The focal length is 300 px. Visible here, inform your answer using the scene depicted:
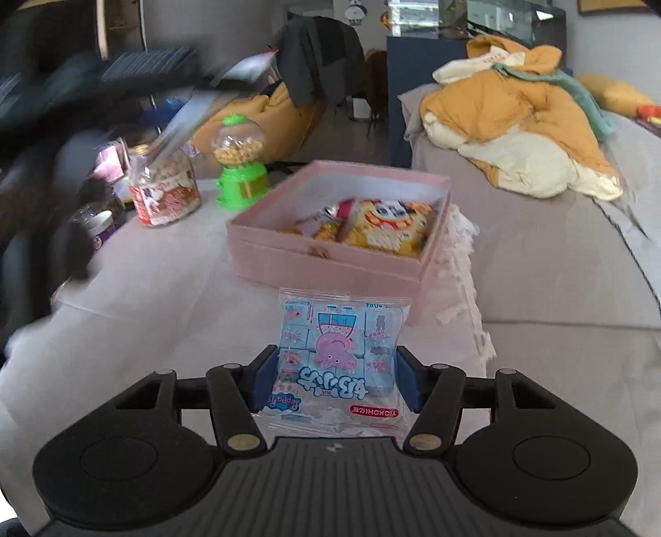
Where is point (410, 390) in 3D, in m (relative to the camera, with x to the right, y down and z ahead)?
(0.027, 0.039, 0.100)

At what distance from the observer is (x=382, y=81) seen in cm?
207.0

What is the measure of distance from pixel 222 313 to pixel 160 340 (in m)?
0.070

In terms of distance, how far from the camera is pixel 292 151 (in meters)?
1.662

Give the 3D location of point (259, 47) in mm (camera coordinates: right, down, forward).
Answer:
(-1136, -3496, 3620)

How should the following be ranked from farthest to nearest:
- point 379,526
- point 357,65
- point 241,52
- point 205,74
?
point 241,52
point 357,65
point 205,74
point 379,526

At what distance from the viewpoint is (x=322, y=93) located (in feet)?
4.064

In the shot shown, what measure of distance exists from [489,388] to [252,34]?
195.55 inches

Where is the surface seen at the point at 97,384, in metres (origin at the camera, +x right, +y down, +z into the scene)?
(-0.225, 0.101, 0.216)

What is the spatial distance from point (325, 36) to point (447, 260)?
1.333 meters

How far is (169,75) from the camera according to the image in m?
0.122

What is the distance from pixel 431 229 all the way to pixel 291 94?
124.6cm

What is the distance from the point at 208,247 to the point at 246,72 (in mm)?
283

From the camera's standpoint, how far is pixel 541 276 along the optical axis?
1.393 feet

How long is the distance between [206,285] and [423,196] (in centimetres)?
28.8

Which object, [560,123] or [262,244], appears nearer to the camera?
[262,244]

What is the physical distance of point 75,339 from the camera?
259mm

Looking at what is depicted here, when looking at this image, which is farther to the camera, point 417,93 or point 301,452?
point 417,93

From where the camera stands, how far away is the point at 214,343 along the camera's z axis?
258 millimetres

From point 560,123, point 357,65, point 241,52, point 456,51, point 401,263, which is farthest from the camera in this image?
point 241,52

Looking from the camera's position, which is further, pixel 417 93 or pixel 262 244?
pixel 417 93

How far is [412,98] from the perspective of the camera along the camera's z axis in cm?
122.9

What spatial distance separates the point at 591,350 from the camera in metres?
0.312
